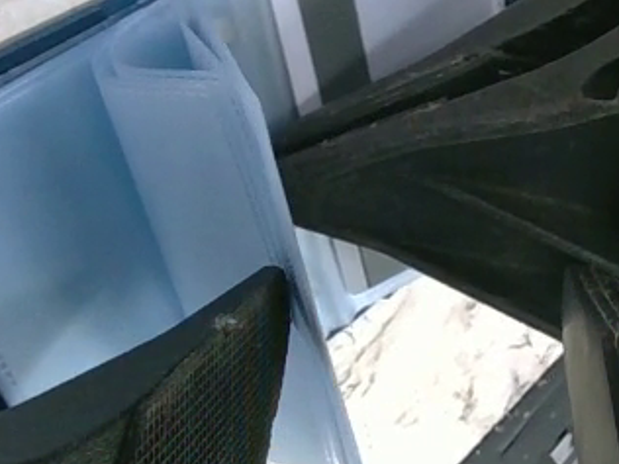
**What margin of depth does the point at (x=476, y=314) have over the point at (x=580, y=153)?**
The difference in camera distance, the point at (x=476, y=314) minus the point at (x=580, y=153), is 137 mm.

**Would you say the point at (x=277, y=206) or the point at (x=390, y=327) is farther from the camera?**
Depth comparison of the point at (x=277, y=206) and the point at (x=390, y=327): the farther is the point at (x=390, y=327).

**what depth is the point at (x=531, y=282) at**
From the viewpoint of this photo, the point at (x=531, y=282) is 167 mm away.

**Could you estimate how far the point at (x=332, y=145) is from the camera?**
The distance from the camera to the point at (x=332, y=145) is 166 mm.

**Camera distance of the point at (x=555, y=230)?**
The point at (x=555, y=230) lies at roughly 156 mm from the camera.

